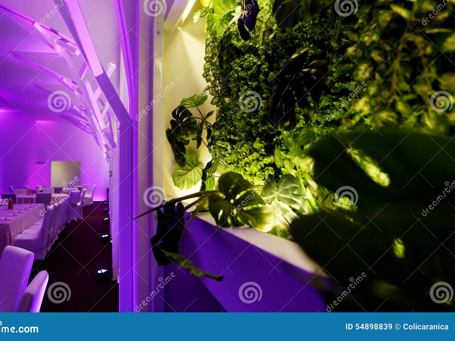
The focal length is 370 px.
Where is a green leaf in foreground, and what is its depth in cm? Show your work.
Pixel: (191, 266)
Edges: (164, 252), (221, 280)
Span in the image = √((221 - 164)² + (280 - 252)²) = 64 px
Physical span ≈ 20.9 cm
Depth = focal length · physical span / span in the image = 370 · 20.9 / 64 = 120.8 cm
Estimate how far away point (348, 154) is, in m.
0.867
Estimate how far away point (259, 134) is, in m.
1.709
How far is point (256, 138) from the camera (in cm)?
173.4
